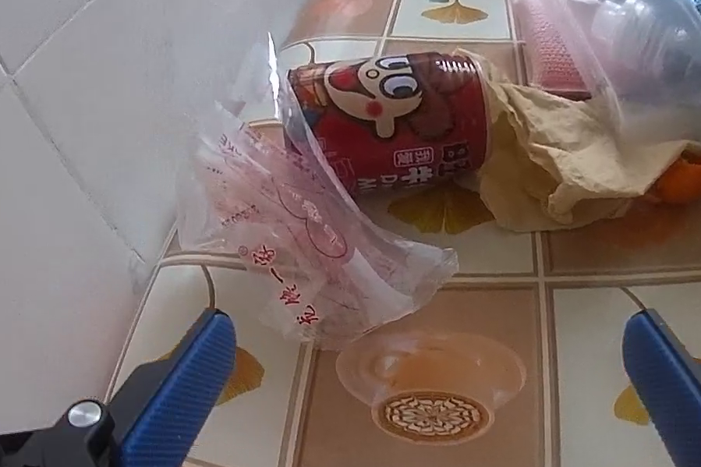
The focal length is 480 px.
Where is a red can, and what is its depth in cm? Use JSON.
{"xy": [391, 122], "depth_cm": 21.0}
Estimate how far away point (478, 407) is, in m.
0.175
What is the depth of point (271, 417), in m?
0.175
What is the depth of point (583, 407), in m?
0.170
